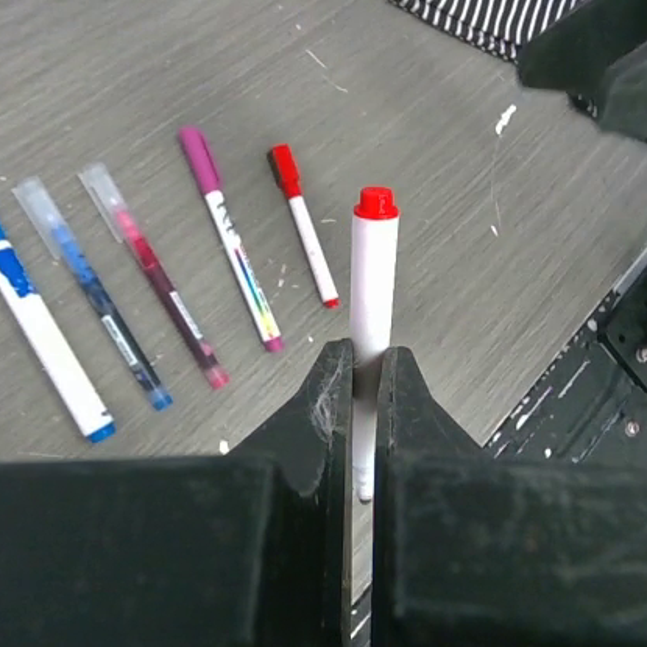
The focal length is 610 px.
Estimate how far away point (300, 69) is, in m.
0.404
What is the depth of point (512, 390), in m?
0.414
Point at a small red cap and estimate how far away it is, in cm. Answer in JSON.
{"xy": [374, 206], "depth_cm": 12.8}
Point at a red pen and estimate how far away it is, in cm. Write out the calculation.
Position in the image: (281, 159)
Edge pixels: (276, 145), (335, 307)
Size in the image = sqrt((335 - 276)**2 + (307 - 145)**2) = 172 px
Actual size ~ 10.4 cm
Depth = focal length * actual size / size in the image = 610 * 10.4 / 172 = 36.9 cm
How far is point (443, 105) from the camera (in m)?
0.442
